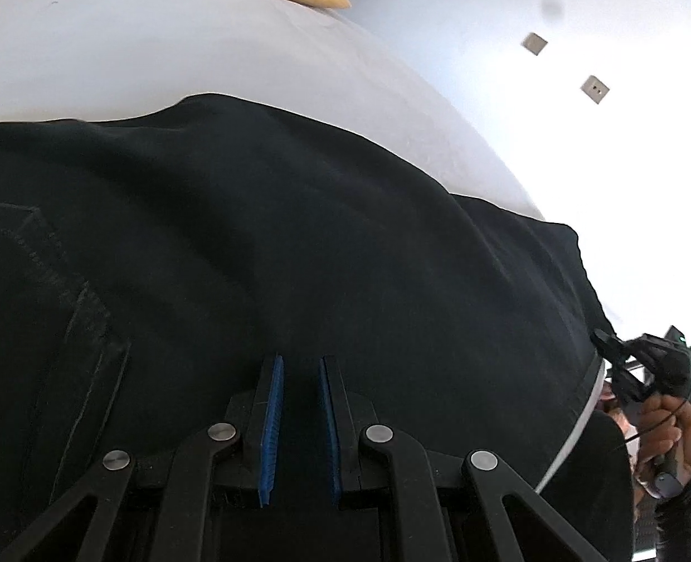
the spot at pixel (x=320, y=493) z-depth = 0.105 meters.
farther one between the spot at pixel (x=286, y=484) and the spot at pixel (x=125, y=100) = The spot at pixel (x=125, y=100).
Distance (the spot at pixel (x=286, y=484), the spot at pixel (x=490, y=412)) = 0.110 meters.
the spot at pixel (x=320, y=493) to the spot at pixel (x=354, y=373) dist = 0.050 meters.
the spot at pixel (x=335, y=151) observed depth = 0.204 meters.
depth to the spot at pixel (x=490, y=412) = 0.159 meters.
true distance the spot at pixel (x=125, y=100) to the spot at pixel (x=335, y=151) = 0.154 meters.
